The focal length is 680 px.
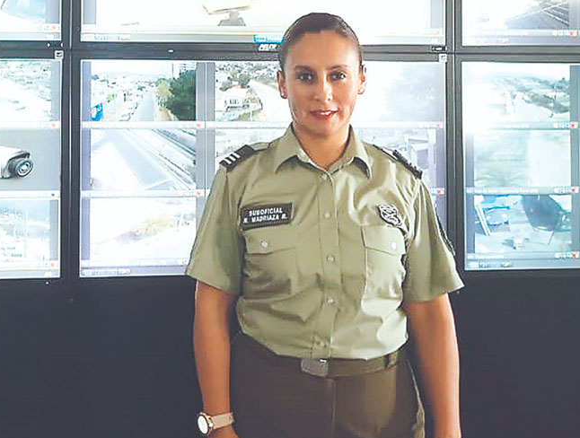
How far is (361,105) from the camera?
7.04ft

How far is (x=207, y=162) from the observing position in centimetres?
211

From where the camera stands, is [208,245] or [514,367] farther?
[514,367]

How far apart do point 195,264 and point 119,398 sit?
0.85 metres

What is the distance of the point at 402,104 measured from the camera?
7.09 feet

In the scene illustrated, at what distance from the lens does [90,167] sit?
206 cm

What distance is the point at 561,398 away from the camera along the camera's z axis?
228 cm

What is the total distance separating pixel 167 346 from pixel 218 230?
772mm

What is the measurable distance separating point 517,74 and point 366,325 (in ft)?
3.74

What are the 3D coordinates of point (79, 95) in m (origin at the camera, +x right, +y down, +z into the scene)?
(-0.64, -0.37, 2.04)

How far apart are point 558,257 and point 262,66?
3.69ft

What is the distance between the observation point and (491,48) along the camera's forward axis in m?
2.16

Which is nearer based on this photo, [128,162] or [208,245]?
[208,245]

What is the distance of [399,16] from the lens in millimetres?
2146

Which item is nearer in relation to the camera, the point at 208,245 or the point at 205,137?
the point at 208,245

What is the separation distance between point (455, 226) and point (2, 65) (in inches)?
58.2

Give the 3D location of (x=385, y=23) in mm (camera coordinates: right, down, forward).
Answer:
(300, -613, 2138)

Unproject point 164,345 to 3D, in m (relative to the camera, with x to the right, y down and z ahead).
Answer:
(-0.40, 0.40, 2.16)

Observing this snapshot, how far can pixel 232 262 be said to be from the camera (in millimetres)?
1539

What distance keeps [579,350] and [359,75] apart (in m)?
1.34

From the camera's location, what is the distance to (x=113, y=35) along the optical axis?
2.05 metres
